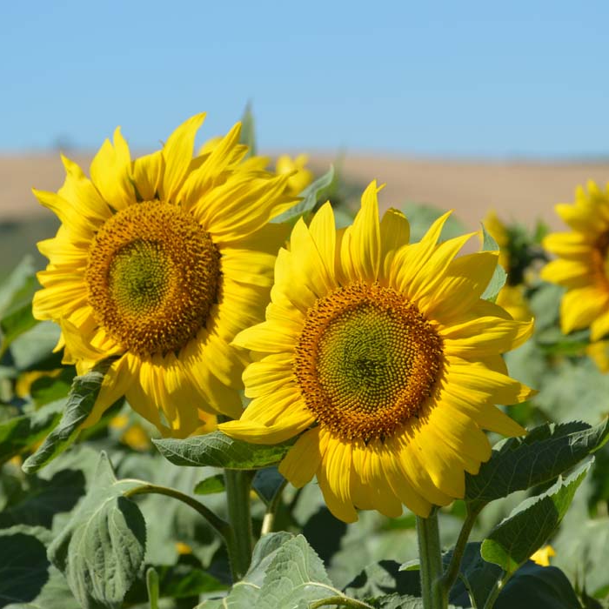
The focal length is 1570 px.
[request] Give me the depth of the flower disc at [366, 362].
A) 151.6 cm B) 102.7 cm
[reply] B)
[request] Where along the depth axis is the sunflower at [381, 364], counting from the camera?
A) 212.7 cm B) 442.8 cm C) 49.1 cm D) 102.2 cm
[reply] D)
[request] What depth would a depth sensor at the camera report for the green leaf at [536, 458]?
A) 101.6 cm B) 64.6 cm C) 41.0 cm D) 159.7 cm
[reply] A)
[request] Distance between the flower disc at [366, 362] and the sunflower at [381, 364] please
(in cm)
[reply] 1.1 cm
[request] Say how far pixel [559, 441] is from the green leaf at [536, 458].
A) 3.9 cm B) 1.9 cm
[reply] B)
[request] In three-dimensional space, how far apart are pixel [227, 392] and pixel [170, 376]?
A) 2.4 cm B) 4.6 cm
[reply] B)
